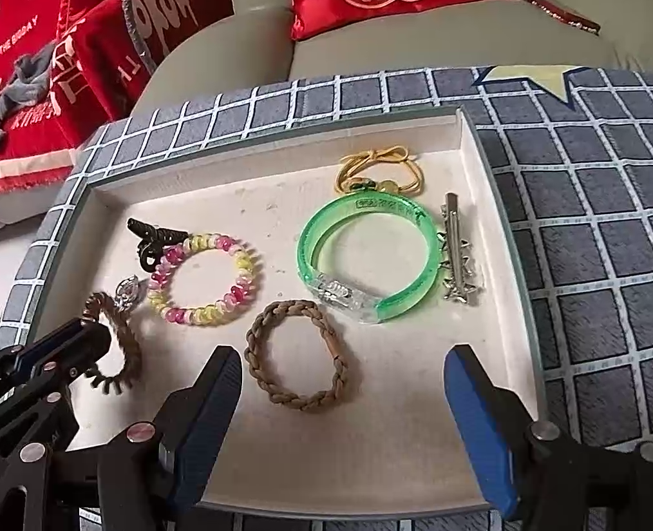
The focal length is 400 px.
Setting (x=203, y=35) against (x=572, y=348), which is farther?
(x=203, y=35)

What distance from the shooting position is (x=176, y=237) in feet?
0.809

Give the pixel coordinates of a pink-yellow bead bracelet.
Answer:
(207, 278)

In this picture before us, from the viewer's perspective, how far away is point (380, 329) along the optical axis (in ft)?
0.626

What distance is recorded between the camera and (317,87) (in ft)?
1.057

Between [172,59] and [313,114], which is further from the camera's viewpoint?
[172,59]

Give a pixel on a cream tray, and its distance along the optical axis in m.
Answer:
[390,490], 0.151 m

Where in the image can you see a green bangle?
[371,252]

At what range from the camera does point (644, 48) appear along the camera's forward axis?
1.182 feet

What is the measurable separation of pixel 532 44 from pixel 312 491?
1.845 ft

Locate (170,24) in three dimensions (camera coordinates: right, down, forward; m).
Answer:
(-0.405, -0.609, 0.822)

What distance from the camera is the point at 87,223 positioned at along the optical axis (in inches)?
10.78

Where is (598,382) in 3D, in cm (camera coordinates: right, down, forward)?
(12.7, 5.6, 14.9)

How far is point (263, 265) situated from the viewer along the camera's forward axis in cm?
22.7

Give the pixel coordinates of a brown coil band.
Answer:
[120,329]

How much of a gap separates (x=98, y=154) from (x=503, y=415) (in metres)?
0.437

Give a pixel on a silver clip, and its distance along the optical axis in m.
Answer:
(458,258), 0.193 m

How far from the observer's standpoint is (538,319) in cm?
17.4

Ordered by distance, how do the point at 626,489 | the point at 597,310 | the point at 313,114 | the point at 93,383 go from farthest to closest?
1. the point at 313,114
2. the point at 93,383
3. the point at 597,310
4. the point at 626,489

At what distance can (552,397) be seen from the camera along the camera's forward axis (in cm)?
15.3

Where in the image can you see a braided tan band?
(297,358)

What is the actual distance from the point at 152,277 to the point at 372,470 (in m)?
0.172

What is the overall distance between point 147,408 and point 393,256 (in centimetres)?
16.2
